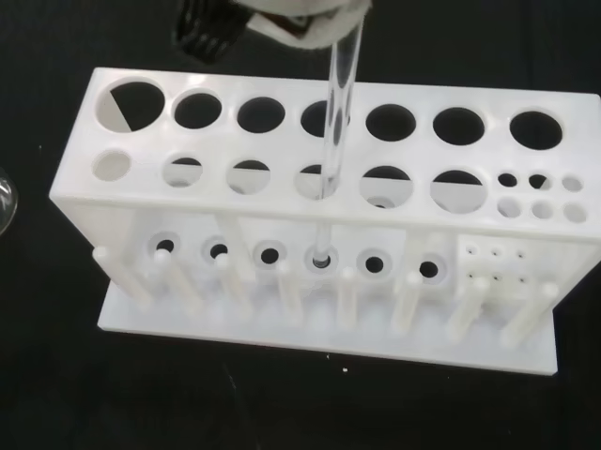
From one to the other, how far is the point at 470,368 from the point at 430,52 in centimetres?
21.1

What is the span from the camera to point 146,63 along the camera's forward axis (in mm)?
390

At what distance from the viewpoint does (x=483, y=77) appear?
0.37 metres

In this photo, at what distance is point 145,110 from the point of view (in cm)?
37.1

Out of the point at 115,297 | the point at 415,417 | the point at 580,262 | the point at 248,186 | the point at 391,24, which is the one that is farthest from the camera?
the point at 391,24

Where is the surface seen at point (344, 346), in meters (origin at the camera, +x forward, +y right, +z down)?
(0.287, 0.020, 0.061)

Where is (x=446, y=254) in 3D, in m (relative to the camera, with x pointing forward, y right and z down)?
(0.301, 0.075, 0.015)

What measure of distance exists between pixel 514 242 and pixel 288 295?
4.65 inches

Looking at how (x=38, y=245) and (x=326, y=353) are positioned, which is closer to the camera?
(x=326, y=353)

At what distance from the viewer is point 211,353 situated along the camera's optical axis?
0.29m

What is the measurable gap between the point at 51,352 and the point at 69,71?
0.19 meters

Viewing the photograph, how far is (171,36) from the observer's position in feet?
1.31

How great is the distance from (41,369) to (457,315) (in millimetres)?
208

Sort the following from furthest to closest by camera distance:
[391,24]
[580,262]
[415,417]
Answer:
[391,24]
[415,417]
[580,262]

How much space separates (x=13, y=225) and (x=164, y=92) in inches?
5.59

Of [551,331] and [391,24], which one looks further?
[391,24]

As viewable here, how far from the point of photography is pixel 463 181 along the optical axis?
1.095 feet

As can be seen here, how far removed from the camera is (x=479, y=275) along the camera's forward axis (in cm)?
28.6

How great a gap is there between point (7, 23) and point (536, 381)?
41.4 cm

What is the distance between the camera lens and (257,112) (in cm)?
36.4

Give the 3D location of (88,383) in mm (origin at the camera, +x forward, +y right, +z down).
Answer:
(289, -107, 80)

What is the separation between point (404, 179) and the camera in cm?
33.7

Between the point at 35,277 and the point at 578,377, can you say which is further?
the point at 35,277
